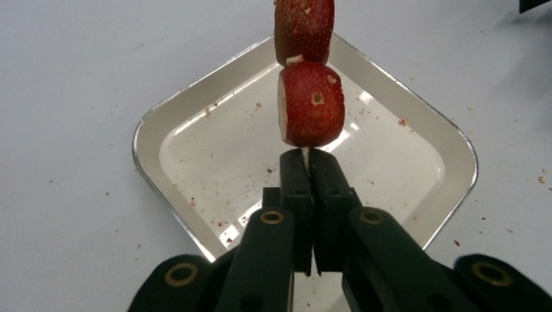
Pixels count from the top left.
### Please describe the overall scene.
A black gripper holds a thin skewer bearing red pieces that resemble fruit with pale flesh. Behind it, a pale rectangular tray with rounded corners rests on a light surface. Small reddish crumbs are scattered in the tray and around it.

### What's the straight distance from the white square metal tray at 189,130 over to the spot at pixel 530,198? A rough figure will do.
21 centimetres

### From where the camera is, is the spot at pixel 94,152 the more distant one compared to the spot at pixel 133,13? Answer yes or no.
no

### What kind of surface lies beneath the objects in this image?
The objects are above a plain, light-coloured surface scattered with small crumbs.

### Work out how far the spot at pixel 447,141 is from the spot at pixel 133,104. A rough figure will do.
20 centimetres

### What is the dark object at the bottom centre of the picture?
A black robotic gripper.

